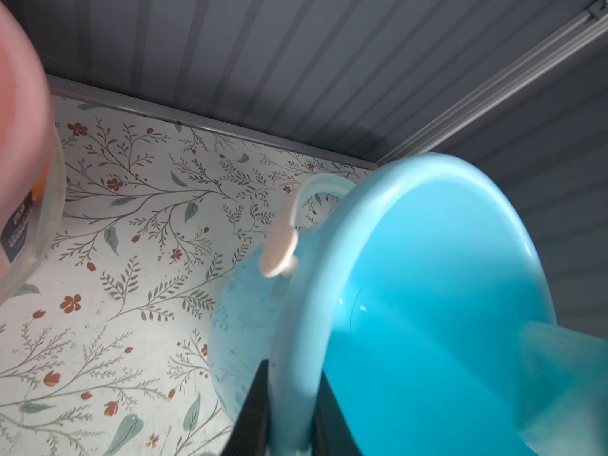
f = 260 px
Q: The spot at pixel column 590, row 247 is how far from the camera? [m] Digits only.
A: 0.436
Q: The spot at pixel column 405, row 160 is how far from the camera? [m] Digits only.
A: 0.102
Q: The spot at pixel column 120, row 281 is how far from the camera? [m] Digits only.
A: 0.265
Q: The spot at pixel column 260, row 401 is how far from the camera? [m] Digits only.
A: 0.071
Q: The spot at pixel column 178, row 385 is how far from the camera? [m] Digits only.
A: 0.264
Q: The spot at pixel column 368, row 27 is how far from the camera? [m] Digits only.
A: 0.355
